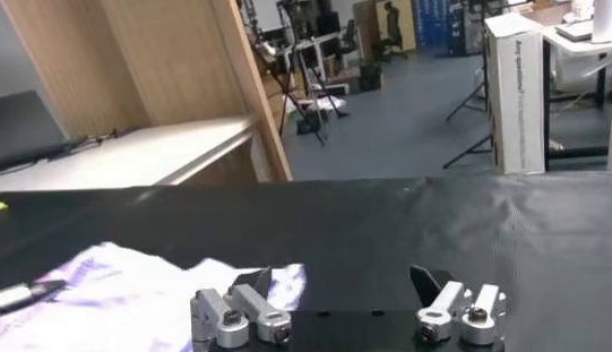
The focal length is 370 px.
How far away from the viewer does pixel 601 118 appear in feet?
8.056

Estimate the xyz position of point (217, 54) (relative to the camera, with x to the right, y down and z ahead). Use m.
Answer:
(-0.363, -0.500, 1.577)

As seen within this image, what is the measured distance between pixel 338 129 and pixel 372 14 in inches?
127.21

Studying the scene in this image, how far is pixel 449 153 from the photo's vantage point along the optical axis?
255.8cm

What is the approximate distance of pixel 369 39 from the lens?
6.157 metres

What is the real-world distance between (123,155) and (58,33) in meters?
1.024

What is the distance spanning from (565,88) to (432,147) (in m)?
1.341

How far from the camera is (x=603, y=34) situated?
977mm

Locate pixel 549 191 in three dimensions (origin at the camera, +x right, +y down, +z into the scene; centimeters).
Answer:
(28.8, 1.9, 42.3)

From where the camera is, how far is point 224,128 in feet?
4.128

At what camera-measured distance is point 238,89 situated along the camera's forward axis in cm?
161.4

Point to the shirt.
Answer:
(109,318)

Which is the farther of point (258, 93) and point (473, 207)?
point (258, 93)

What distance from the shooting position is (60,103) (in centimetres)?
199.4

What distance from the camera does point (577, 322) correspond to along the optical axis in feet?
0.870

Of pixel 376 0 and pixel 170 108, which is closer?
pixel 170 108

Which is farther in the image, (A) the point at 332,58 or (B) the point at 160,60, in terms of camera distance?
(A) the point at 332,58

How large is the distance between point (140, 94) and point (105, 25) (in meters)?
0.338
